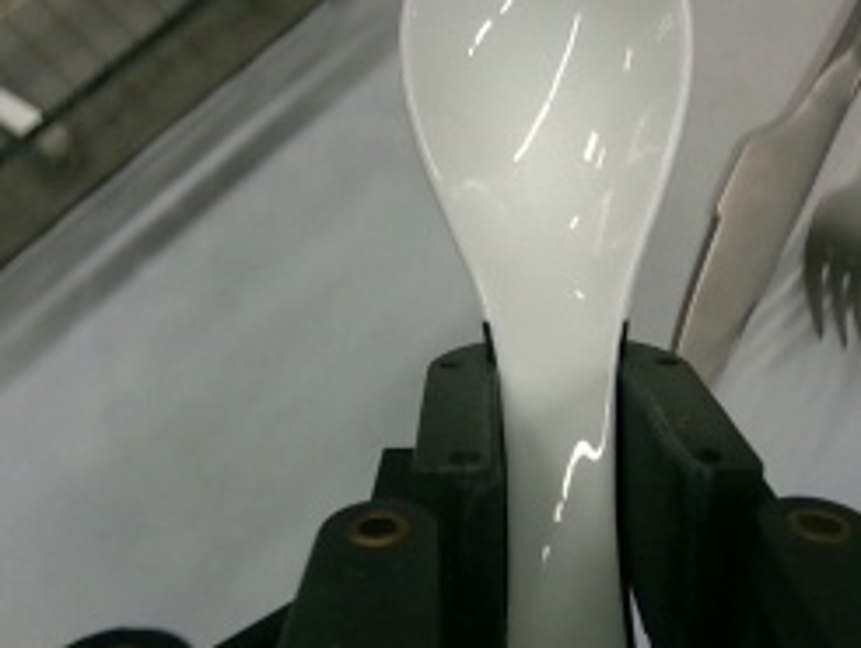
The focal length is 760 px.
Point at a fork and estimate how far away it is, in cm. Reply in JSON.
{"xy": [852, 236], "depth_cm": 20.1}
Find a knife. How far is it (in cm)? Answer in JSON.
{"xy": [782, 152], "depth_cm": 20.6}
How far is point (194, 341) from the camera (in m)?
0.186
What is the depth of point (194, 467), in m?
0.179
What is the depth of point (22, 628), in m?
0.168
